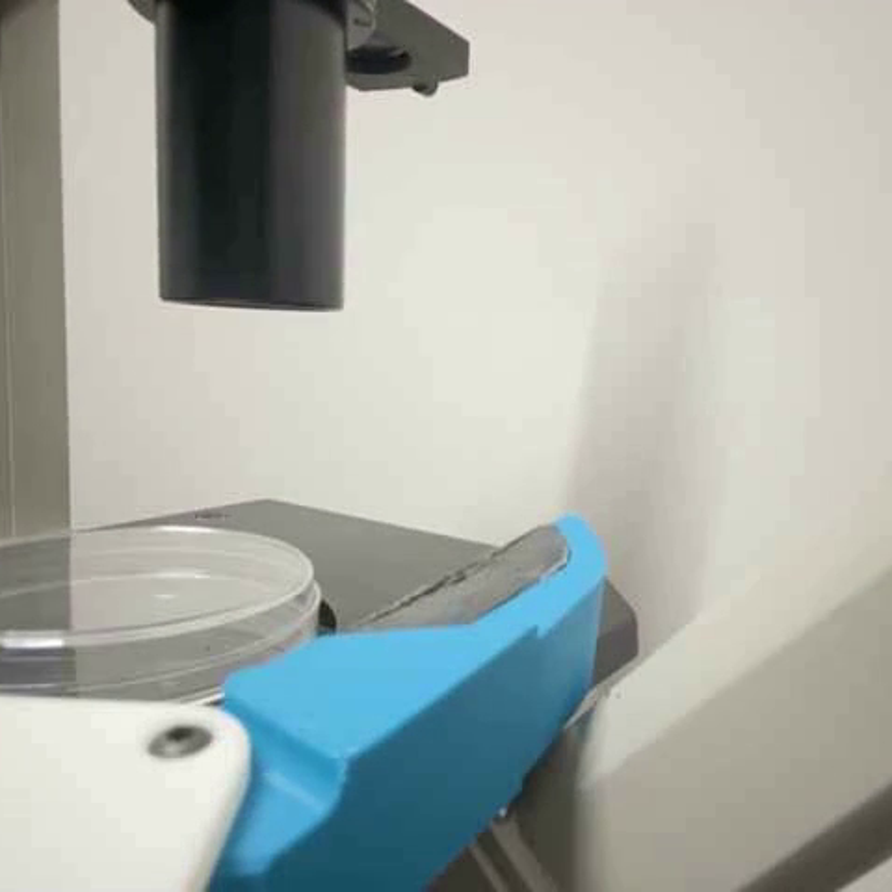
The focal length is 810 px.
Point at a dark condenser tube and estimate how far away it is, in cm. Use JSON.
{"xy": [248, 69], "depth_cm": 17.3}
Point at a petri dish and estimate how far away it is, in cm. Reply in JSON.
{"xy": [132, 612], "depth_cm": 14.6}
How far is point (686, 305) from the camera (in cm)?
32.7
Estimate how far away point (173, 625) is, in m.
0.14
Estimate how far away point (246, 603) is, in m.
0.15
